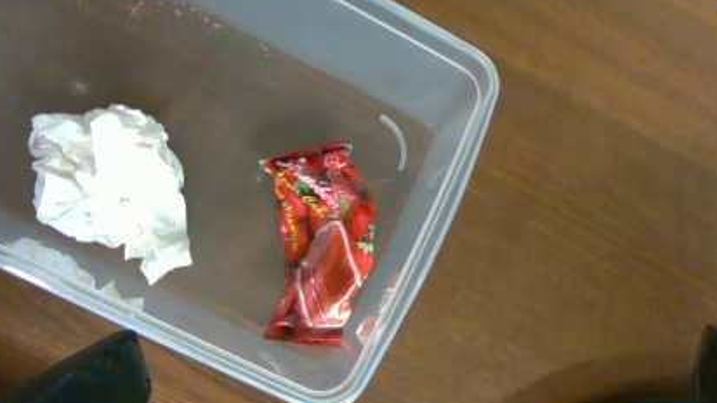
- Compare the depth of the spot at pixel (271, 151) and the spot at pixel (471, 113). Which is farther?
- The spot at pixel (271, 151).
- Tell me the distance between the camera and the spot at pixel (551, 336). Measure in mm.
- 355 mm.
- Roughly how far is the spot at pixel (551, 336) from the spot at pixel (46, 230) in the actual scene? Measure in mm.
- 305 mm.
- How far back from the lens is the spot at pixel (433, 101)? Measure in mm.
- 335 mm.
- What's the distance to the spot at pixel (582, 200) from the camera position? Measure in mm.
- 374 mm.
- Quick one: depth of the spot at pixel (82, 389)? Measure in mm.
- 85 mm.
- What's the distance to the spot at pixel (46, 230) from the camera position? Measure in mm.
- 337 mm.
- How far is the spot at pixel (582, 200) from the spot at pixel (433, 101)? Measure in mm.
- 130 mm.
